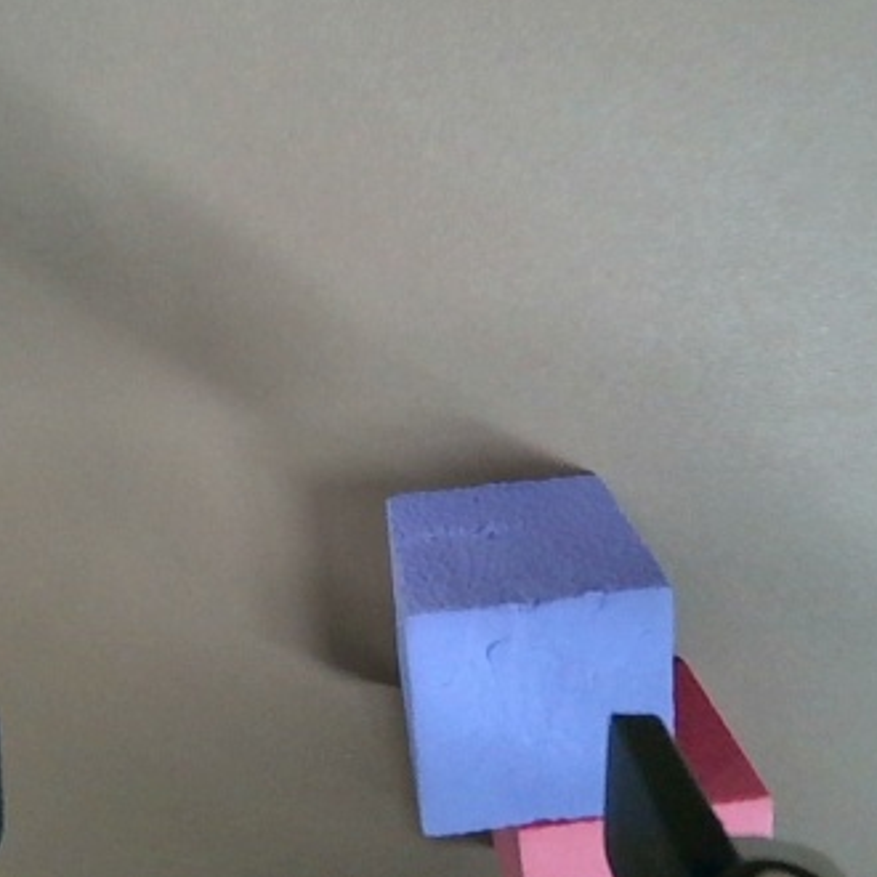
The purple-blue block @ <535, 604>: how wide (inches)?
2.3 in.
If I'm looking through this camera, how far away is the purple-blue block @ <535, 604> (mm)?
218 mm.
